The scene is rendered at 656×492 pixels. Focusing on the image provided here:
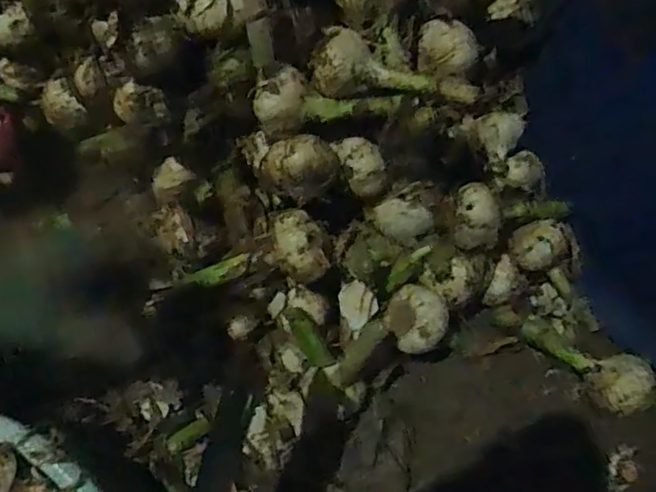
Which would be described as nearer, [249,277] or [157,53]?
[157,53]

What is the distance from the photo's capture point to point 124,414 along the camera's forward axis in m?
0.482

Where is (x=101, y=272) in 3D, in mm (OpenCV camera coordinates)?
(-131, 15, 320)

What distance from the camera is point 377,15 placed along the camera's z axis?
41.1cm

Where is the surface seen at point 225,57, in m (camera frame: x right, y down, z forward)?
(-0.069, -0.127, 0.376)

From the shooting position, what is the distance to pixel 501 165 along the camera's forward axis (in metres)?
0.502

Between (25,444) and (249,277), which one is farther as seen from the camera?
(249,277)

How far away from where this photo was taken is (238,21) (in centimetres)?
36.3

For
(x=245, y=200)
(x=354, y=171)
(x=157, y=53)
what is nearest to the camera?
(x=157, y=53)

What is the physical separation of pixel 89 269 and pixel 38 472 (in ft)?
0.597

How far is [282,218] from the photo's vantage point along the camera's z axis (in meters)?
0.460

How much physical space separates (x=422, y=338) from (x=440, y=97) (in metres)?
0.193

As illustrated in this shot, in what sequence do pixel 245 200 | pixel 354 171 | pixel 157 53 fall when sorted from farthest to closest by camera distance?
pixel 245 200 → pixel 354 171 → pixel 157 53

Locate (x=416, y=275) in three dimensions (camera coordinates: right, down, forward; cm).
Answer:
(7.6, 2.5, 48.9)

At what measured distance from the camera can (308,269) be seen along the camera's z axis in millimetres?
457

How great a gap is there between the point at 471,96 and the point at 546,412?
0.306m

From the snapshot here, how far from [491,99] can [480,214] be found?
0.133m

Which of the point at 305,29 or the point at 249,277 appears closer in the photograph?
the point at 305,29

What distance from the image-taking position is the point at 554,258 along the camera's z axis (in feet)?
1.640

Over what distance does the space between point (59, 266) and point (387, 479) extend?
0.338 m

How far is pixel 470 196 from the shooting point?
44.9 cm

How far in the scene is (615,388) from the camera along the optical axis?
484 millimetres

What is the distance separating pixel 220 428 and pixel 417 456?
6.99 inches
